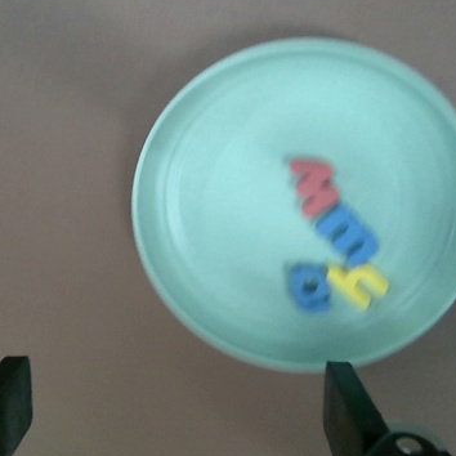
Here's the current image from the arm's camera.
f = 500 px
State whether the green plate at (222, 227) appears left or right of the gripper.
right
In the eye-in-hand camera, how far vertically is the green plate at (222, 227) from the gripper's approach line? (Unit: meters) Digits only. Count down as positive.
-0.029
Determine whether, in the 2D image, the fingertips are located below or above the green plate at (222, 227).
below
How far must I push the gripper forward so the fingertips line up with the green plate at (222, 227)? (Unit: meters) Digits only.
0.160
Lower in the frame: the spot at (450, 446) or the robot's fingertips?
the spot at (450, 446)
